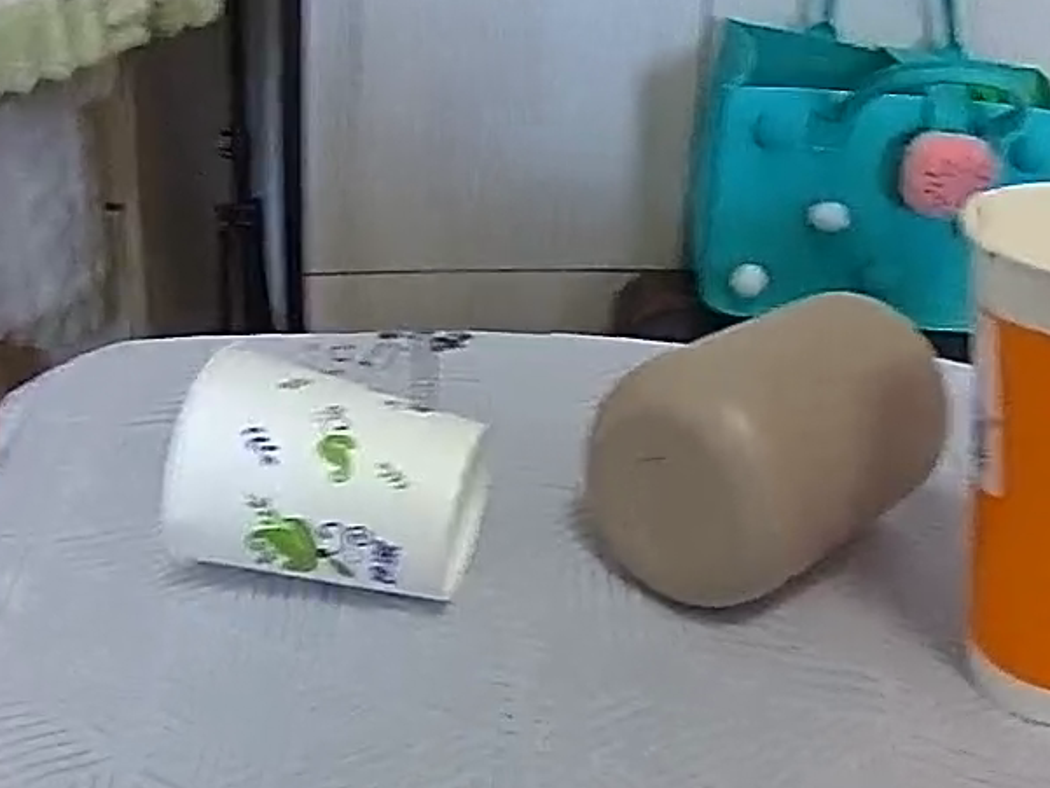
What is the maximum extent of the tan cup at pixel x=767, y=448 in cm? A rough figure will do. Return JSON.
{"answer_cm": 12}
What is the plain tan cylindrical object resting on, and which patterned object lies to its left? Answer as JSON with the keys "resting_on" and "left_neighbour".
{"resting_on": "table", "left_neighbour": "white cup"}
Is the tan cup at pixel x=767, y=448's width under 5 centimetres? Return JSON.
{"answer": false}
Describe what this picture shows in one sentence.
A white patterned cup and a tan cylindrical object lie on their sides on a pale grey covered table, with an orange and white container standing at the right and a teal bag in the background.
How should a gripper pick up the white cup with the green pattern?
Grip it gently around its sides so that its thin wall isn't crushed.
